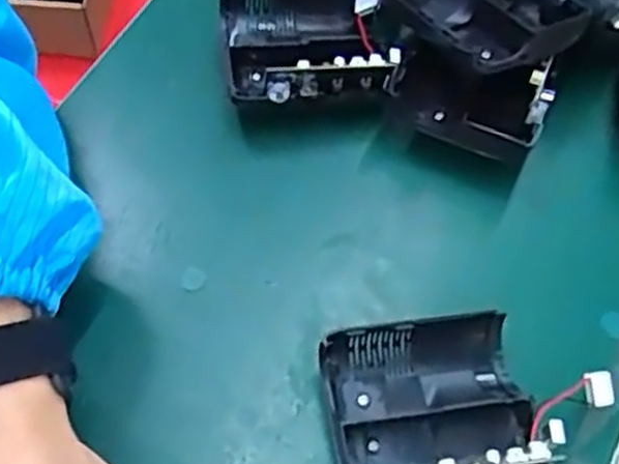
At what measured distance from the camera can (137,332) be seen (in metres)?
0.357

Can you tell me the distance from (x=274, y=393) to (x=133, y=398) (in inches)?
2.39

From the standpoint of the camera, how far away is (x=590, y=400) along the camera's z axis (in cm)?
32.7

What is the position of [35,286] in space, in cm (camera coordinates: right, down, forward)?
(-9.9, 2.0, 28.3)

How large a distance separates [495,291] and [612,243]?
61 millimetres

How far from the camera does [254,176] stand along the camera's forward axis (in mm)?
389

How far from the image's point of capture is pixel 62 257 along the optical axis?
29.2 centimetres

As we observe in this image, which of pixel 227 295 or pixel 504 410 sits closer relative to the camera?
pixel 504 410

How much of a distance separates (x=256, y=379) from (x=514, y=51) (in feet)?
0.603

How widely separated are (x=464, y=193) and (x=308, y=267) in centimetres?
8.3

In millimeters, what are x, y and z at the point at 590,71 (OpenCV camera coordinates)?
(141, -82, 421)

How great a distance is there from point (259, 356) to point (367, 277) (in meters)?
0.061

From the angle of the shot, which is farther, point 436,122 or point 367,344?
point 436,122

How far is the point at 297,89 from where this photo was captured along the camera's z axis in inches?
14.85

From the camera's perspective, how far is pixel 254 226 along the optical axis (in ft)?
1.236

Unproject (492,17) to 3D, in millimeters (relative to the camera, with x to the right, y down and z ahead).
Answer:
(83, -99, 375)

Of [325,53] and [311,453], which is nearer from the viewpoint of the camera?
[311,453]

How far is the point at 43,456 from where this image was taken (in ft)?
0.841

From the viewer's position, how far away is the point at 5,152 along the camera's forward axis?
10.60 inches

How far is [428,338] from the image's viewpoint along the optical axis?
0.341 metres

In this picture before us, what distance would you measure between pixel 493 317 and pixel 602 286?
0.064m
